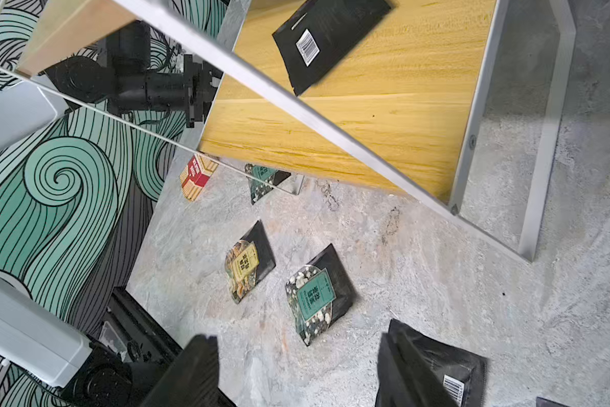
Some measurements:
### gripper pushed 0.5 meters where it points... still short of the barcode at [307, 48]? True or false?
false

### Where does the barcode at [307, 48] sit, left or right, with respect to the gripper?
right

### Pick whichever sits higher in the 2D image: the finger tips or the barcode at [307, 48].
the barcode at [307, 48]

